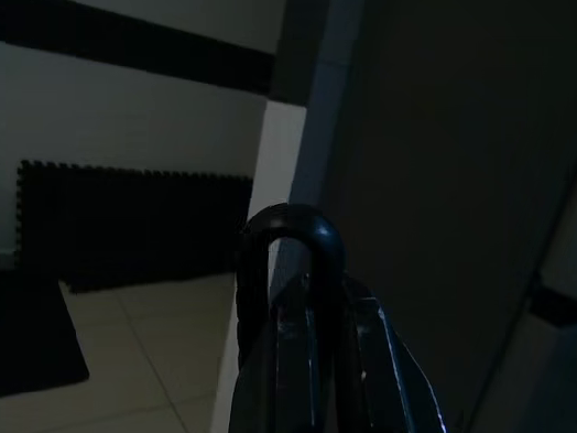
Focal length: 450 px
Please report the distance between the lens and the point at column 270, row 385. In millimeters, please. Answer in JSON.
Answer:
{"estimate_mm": 68}
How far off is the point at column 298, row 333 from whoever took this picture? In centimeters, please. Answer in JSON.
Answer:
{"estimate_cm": 7.8}
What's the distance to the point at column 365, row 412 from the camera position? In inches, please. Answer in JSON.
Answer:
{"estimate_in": 2.6}
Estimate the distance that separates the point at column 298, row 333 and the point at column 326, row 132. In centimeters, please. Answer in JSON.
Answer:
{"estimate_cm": 71.2}
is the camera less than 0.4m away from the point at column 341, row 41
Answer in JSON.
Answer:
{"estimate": false}
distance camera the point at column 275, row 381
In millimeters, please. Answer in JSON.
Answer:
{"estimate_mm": 69}
